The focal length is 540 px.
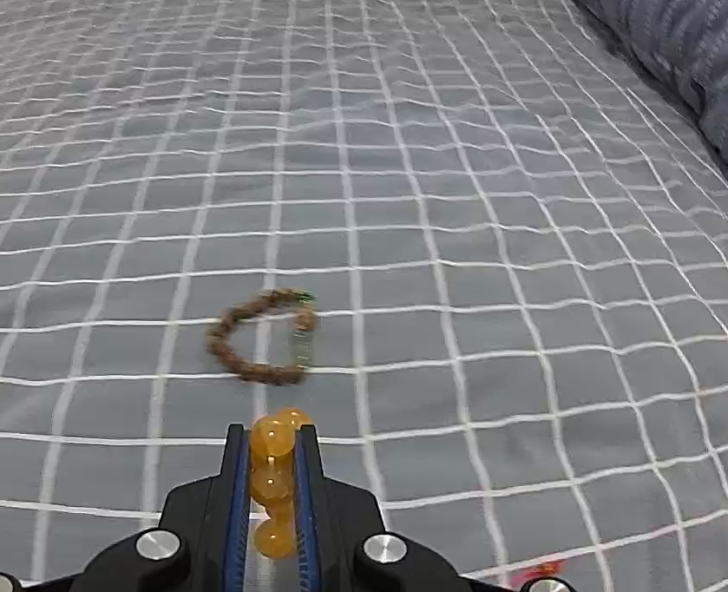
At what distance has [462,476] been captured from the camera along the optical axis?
0.227 meters

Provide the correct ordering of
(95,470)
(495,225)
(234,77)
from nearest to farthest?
(95,470) → (495,225) → (234,77)

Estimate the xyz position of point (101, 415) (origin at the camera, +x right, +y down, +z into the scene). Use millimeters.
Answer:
(-123, 57, 227)

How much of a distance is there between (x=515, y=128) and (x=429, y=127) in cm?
8.5

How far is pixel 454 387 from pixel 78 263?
23.4 centimetres

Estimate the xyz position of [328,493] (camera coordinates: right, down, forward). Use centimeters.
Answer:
(-0.5, 3.4, 8.8)

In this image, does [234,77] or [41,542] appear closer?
[41,542]

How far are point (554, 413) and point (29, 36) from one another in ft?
2.615

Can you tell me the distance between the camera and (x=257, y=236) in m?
0.326

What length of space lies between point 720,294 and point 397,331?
9.60 inches

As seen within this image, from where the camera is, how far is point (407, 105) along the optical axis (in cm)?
47.1

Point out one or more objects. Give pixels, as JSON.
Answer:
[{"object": "yellow bead bracelet", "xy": [273, 485]}, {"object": "brown bead bracelet", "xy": [267, 338]}]

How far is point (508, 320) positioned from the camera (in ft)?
0.959

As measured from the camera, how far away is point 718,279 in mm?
332

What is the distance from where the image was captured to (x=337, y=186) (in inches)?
14.70

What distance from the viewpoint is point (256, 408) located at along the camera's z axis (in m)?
0.240

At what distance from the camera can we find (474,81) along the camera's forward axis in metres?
0.522

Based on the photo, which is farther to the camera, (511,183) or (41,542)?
(511,183)
